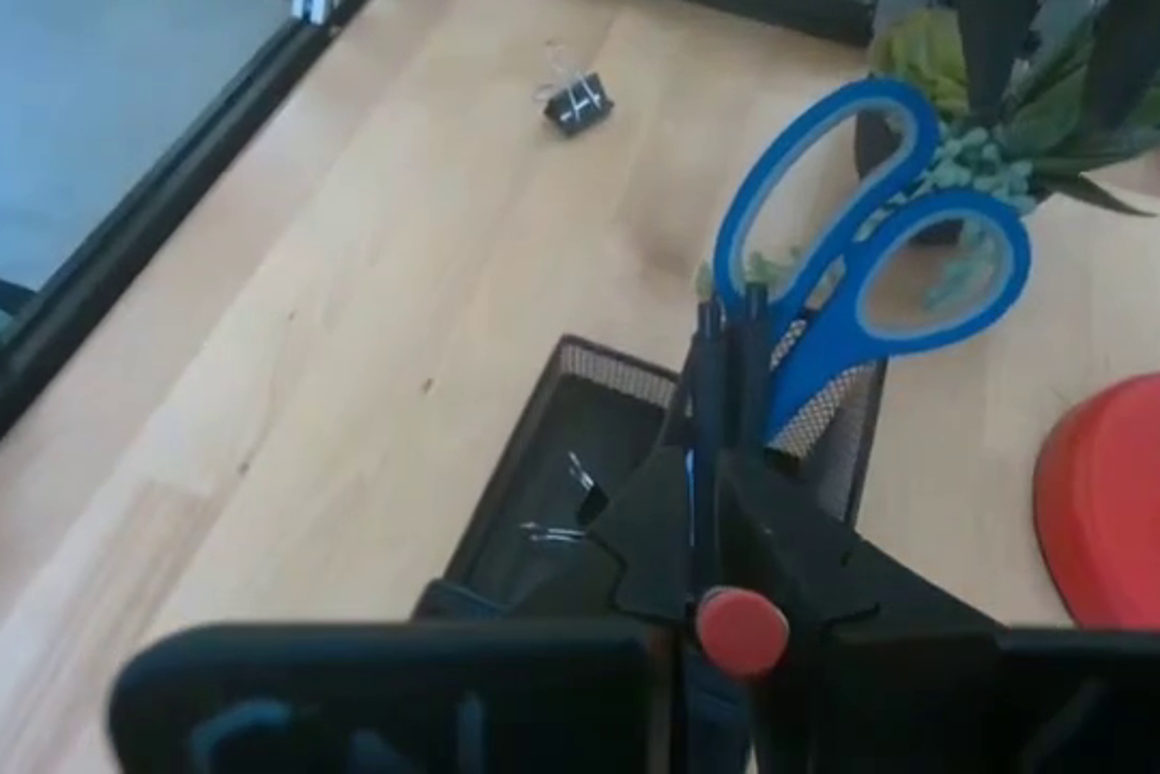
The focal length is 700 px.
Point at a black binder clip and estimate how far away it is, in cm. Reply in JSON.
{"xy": [574, 97], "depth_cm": 36.4}
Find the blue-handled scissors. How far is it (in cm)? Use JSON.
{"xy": [841, 342], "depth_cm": 19.7}
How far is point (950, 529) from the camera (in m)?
0.28
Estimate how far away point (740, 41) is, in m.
0.42
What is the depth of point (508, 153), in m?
0.36
